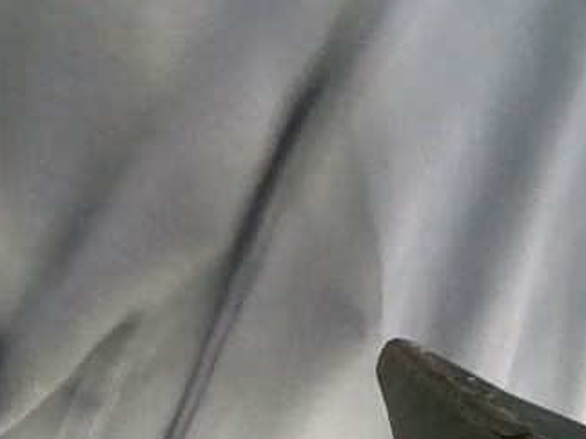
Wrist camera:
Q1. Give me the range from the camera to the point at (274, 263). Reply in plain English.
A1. Close to 153 mm.

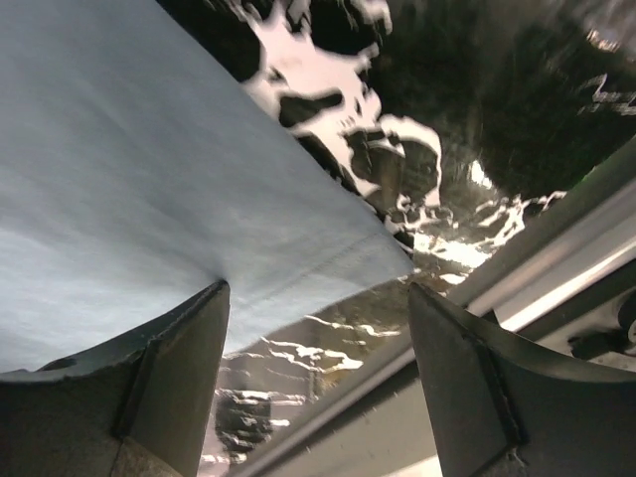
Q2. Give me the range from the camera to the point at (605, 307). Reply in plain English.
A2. Close to 162 mm.

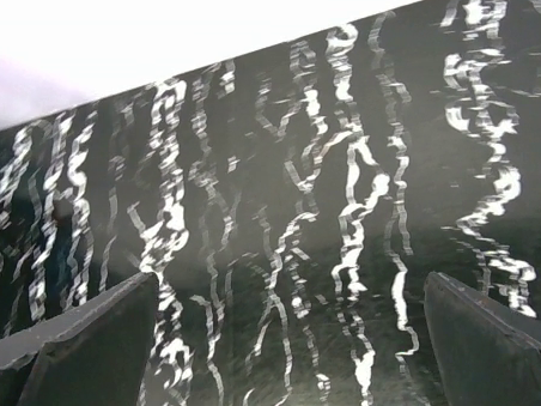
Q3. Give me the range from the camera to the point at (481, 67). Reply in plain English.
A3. Close to 417 mm.

